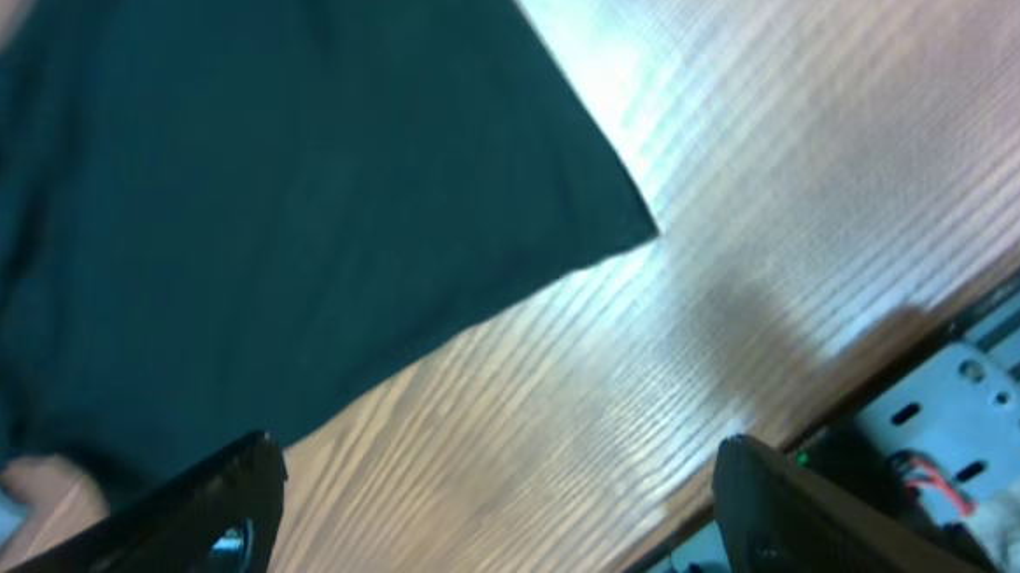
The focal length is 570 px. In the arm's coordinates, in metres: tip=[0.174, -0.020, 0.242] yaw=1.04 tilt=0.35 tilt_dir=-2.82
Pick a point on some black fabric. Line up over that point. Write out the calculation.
Black fabric: at (283, 169)
Spot straight below the gripper: (616, 230)
Offset right in the picture ~ -0.232 m
Offset up in the picture ~ 0.033 m
Picture right, in the arm's axes = (cos(yaw), sin(yaw)) = (cos(1.04), sin(1.04)) = (0.506, 0.862)
Picture up, in the arm's axes = (-sin(yaw), cos(yaw)) = (-0.862, 0.506)
Move = offset right * picture right + offset up * picture up = -0.232 * (0.506, 0.862) + 0.033 * (-0.862, 0.506) = (-0.146, -0.183) m
Goal = tip + move = (0.174, -0.020) + (-0.146, -0.183) = (0.028, -0.203) m
Distance to move = sqrt((-0.146)**2 + (-0.183)**2) = 0.234 m
Already lined up (within 0.02 m)? 0.234 >= 0.02, so no
